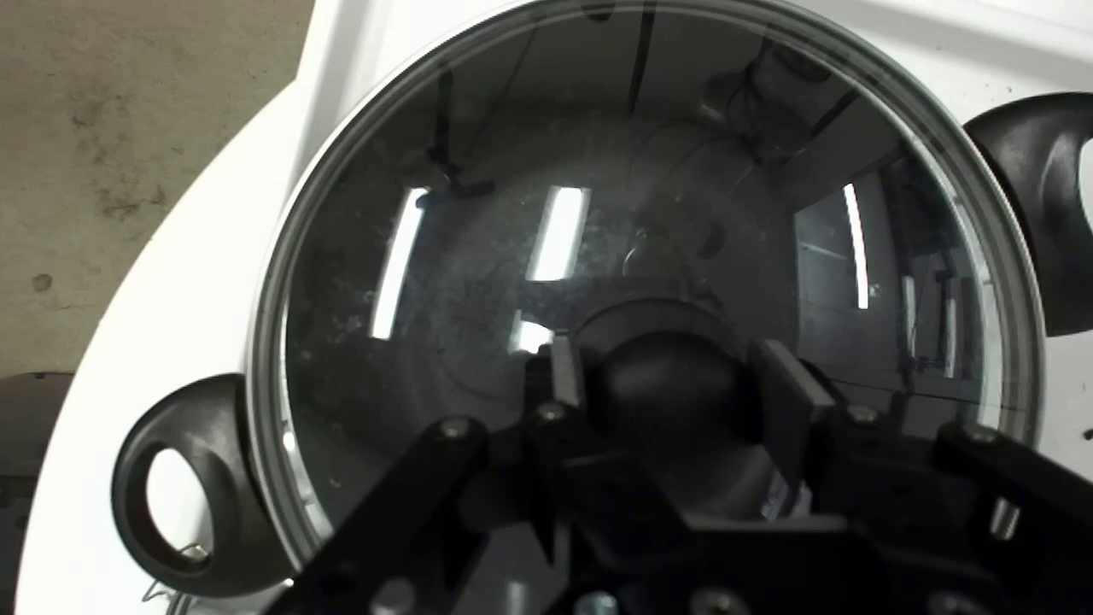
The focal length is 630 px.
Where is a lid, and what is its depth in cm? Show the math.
Pixel: (685, 155)
Opposite edges: (259, 309), (996, 185)
Size in the image = √((996 − 259)² + (309 − 185)²) = 747 px
Physical size ≈ 23.6 cm
Depth = focal length × physical size / size in the image = 630 × 23.6 / 747 = 19.9 cm
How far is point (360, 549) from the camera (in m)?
0.088
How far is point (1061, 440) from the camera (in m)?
0.323
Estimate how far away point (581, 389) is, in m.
0.139
